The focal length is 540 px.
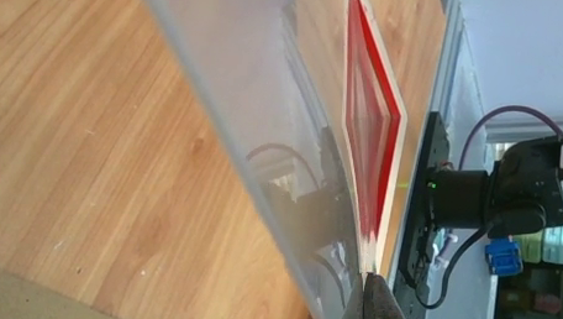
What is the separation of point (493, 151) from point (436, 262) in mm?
355

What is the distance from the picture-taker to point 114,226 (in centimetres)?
21.5

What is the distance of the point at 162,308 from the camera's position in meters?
0.23

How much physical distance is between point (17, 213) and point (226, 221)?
4.25 inches

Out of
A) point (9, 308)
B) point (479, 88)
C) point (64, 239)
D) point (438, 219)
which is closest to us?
point (9, 308)

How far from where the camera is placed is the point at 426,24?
57.7 centimetres

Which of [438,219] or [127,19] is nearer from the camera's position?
[127,19]

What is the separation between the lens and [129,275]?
0.22 metres

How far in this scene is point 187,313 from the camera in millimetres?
246

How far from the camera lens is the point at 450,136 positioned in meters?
0.65

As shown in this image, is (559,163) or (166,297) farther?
(559,163)

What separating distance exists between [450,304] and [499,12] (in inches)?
15.85

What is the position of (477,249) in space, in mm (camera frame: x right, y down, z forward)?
(314, 142, 813)

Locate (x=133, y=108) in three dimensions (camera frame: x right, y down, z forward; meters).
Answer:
(-0.057, -0.019, 0.226)

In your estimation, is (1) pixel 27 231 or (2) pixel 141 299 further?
(2) pixel 141 299

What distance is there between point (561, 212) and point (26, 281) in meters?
0.44

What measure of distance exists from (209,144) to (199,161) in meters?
0.01

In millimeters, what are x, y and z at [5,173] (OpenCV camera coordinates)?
(-84, 5, 180)

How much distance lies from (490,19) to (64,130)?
0.67 m

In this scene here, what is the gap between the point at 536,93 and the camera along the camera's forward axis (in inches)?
31.71

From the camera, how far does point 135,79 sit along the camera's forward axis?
227mm

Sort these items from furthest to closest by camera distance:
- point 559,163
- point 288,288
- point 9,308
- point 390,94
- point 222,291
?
point 559,163, point 390,94, point 288,288, point 222,291, point 9,308

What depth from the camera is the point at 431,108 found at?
0.60 metres
